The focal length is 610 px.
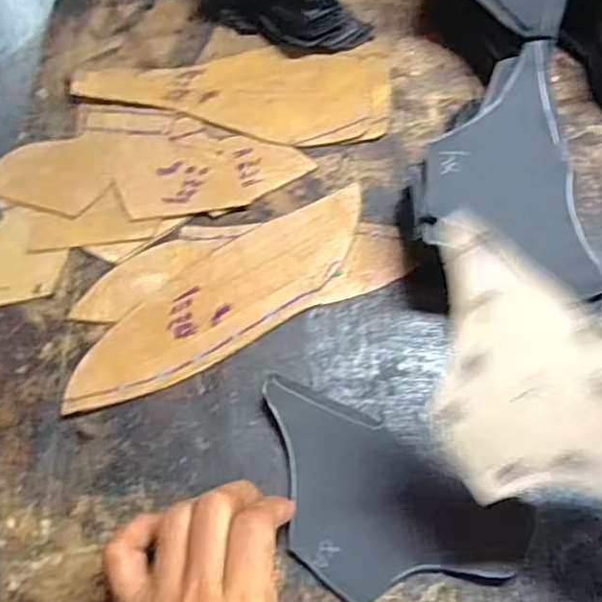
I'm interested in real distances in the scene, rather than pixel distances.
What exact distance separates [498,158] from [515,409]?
15.0cm

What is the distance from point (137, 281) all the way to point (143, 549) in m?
0.159

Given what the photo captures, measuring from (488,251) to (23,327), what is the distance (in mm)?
270

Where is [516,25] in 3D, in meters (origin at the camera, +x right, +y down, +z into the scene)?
(0.134, -0.172, 0.371)

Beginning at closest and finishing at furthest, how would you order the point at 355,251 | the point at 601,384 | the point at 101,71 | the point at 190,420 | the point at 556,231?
1. the point at 601,384
2. the point at 556,231
3. the point at 190,420
4. the point at 355,251
5. the point at 101,71

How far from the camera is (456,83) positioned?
428 mm

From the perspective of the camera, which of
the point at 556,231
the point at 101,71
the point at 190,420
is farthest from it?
the point at 101,71

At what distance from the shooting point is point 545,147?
1.074ft

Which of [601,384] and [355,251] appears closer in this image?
[601,384]

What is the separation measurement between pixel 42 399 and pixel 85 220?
116mm

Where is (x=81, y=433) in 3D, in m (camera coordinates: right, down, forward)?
(-0.121, 0.073, 0.339)

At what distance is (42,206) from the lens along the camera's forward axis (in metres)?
0.396

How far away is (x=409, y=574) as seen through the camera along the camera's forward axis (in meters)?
0.300

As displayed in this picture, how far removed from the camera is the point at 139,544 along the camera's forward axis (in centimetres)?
28.1

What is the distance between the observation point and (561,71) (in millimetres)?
428

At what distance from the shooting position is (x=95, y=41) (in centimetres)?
46.0

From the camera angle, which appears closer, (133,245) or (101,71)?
(133,245)

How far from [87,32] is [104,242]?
0.189 m

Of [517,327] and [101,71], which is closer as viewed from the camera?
[517,327]

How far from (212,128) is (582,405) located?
297 millimetres

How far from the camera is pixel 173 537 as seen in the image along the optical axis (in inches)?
10.74

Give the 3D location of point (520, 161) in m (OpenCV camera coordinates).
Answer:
(0.120, -0.076, 0.325)

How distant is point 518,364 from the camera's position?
0.240m
